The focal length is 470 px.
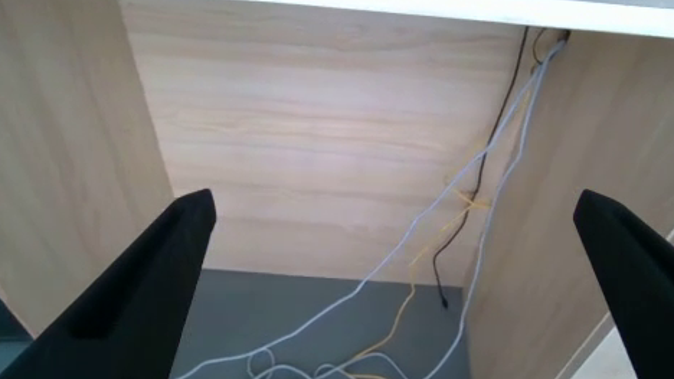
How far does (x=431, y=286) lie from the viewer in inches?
49.53

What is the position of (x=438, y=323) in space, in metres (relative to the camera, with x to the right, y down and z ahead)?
(0.261, 0.345, 1.187)

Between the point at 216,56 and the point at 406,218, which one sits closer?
the point at 216,56

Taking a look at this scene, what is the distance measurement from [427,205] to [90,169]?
0.678m

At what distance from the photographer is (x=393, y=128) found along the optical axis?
0.969m

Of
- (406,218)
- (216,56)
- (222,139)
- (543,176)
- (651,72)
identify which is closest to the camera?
(651,72)

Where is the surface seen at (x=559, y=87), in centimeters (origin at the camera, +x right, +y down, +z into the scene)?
(36.6, -16.7, 77.5)

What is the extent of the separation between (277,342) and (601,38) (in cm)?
92.6

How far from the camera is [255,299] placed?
1239 millimetres

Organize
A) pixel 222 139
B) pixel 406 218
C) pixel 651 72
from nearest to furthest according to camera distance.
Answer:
1. pixel 651 72
2. pixel 222 139
3. pixel 406 218

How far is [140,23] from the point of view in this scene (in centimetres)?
87.7

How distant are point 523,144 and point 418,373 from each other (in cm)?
58.5

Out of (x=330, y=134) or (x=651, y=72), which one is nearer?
(x=651, y=72)

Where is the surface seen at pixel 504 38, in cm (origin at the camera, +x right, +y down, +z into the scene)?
(29.1, -25.9, 82.6)

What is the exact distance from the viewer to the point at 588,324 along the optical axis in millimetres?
612

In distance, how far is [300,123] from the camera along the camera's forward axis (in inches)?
38.58

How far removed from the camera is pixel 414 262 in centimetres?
120.7

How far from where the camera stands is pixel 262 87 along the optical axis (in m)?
0.934

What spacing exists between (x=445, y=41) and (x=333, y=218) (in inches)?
19.33

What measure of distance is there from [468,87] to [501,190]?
0.818 ft

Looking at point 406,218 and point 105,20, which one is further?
point 406,218

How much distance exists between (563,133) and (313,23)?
0.456m

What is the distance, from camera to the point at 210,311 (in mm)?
1211
